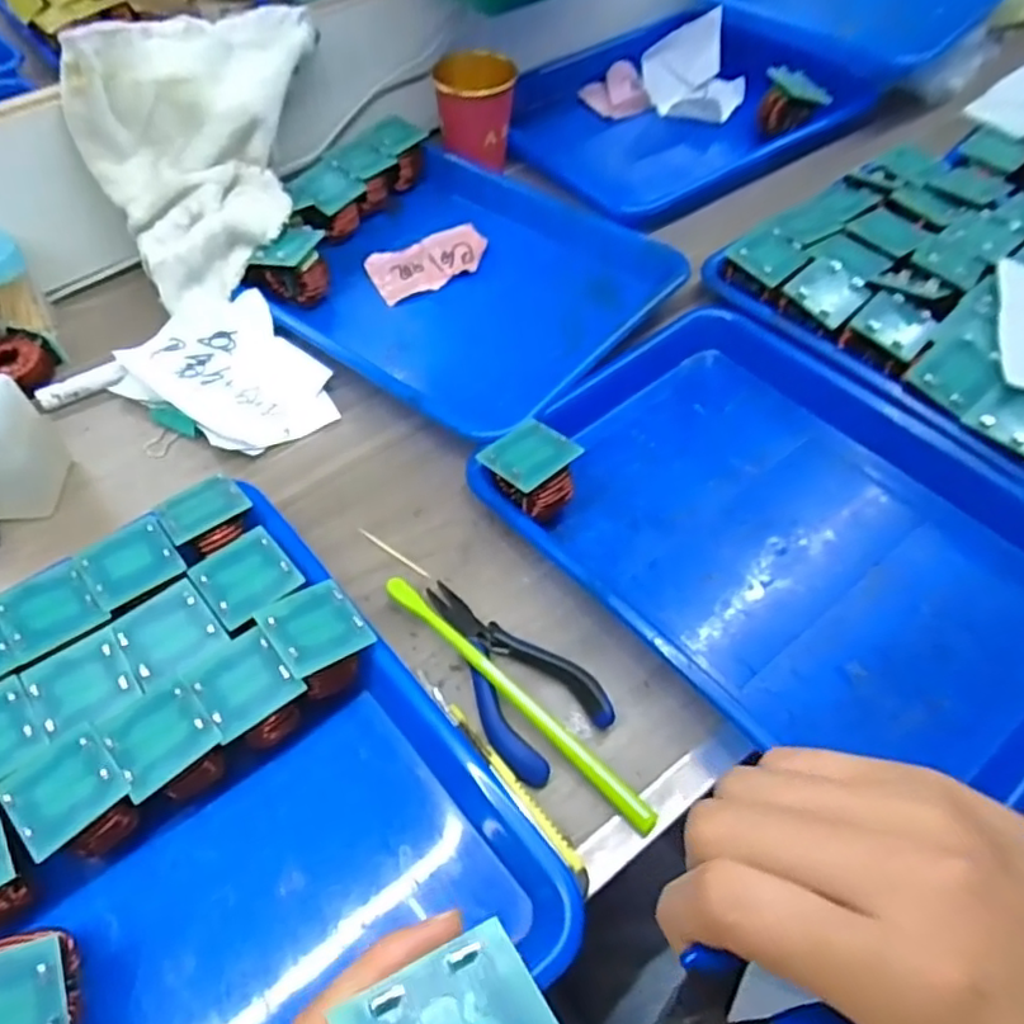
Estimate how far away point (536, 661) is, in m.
0.388
